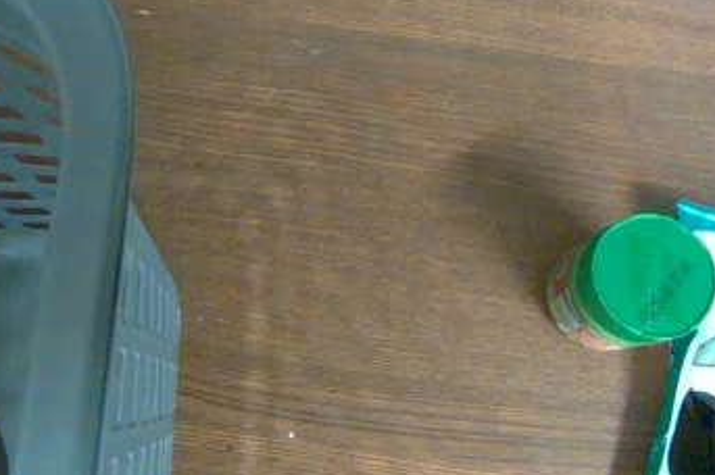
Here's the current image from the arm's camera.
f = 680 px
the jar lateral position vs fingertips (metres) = right 0.149
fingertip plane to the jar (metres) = 0.224
